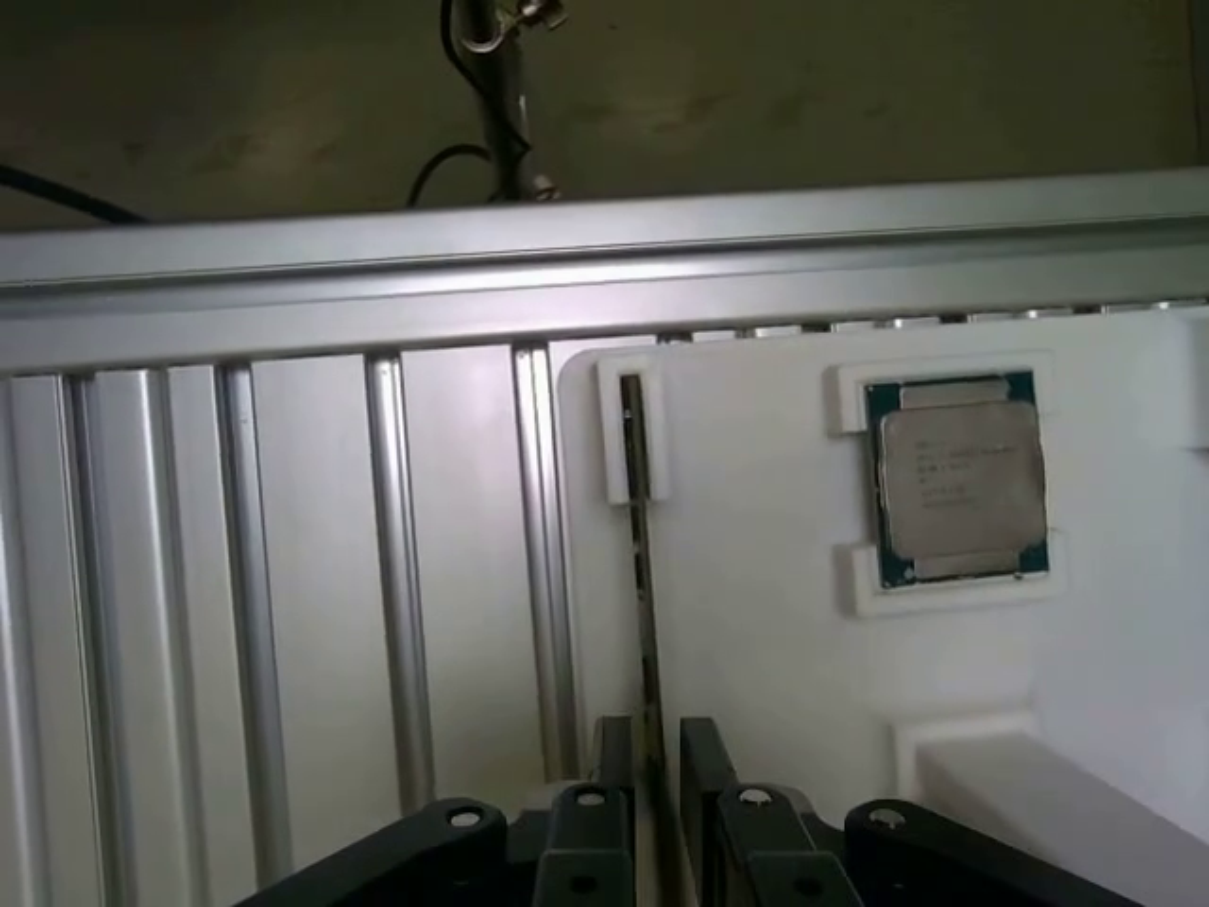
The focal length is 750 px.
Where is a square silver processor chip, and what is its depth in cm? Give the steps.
Pixel: (958, 467)
Edges: (951, 381), (967, 577)
Size in the image = √((967 − 951)² + (577 − 381)²) = 197 px
Actual size ≈ 5.0 cm
Depth = focal length × actual size ÷ size in the image = 750 × 5.0 ÷ 197 = 19.0 cm
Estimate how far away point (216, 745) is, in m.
0.196
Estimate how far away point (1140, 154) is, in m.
1.105
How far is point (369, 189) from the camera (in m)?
1.029
